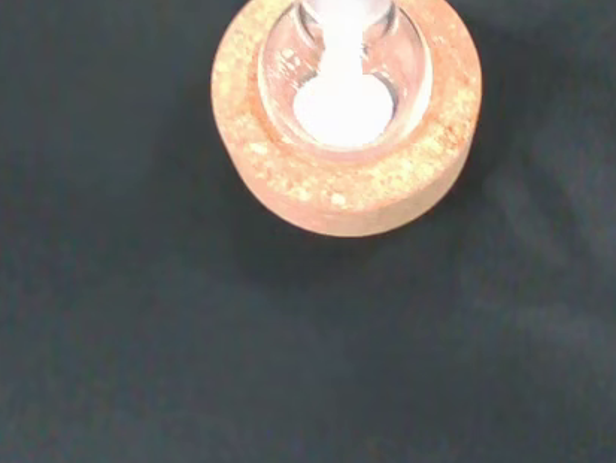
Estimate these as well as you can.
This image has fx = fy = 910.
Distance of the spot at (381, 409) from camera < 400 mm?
Yes
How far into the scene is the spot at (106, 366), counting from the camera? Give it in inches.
10.7 in
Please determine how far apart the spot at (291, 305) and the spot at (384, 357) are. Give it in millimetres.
32 mm
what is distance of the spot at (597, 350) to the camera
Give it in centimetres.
26.5 cm
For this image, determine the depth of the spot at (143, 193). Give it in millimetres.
286 mm
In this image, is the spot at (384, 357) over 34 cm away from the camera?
No
